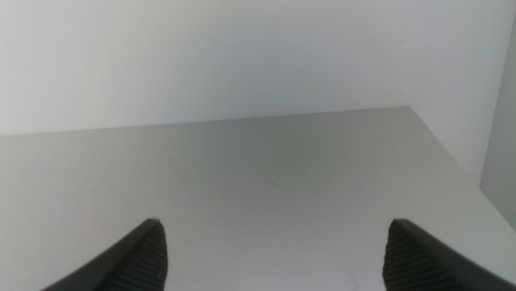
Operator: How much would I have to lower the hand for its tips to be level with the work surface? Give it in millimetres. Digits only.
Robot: 184
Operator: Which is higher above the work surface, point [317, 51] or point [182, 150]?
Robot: point [317, 51]
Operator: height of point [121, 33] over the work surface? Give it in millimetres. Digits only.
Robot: 162
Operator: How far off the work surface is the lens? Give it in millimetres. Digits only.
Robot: 268
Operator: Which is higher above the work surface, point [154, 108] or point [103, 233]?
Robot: point [154, 108]
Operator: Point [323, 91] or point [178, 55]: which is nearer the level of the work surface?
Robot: point [323, 91]
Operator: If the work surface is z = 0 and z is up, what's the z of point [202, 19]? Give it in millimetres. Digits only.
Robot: 175
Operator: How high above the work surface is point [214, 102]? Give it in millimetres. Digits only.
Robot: 31
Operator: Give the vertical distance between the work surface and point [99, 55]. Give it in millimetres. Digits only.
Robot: 128
